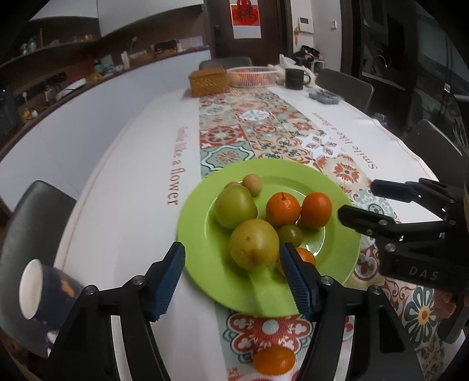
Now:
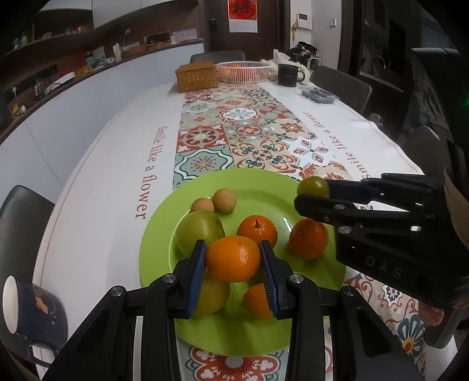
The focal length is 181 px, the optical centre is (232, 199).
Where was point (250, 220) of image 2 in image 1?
[277, 195]
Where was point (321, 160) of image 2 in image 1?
[331, 153]
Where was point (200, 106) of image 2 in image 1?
[216, 109]
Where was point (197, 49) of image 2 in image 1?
[204, 56]
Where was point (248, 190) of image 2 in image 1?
[271, 176]
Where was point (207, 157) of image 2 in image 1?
[231, 152]
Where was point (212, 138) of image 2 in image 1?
[233, 136]
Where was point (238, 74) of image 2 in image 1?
[248, 78]
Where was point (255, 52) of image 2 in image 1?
[260, 57]
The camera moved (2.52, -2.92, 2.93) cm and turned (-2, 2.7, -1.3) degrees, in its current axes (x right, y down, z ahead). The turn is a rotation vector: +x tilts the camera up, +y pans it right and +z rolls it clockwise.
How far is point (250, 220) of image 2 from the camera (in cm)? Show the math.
In image 1: (277, 195)
Lens distortion: small
Corrected for the turn = (277, 195) rotated by (2, -2.7, 1.3) degrees = (268, 190)
Shift in y = 190 - 220 = -30 px
Pixels from centre = 190 - 199 = -9 px
Depth = (focal length * move down - pixels from centre * move ahead) / shift = (181 * (-2.92) - (-9) * 2.93) / (-30) = (-528.52 - (-26.37)) / (-30) = -502.15 / (-30) = 16.7 cm
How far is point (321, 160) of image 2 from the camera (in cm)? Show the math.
In image 1: (331, 153)
Lens distortion: too large to triangulate
Depth ≈ 28.7 cm
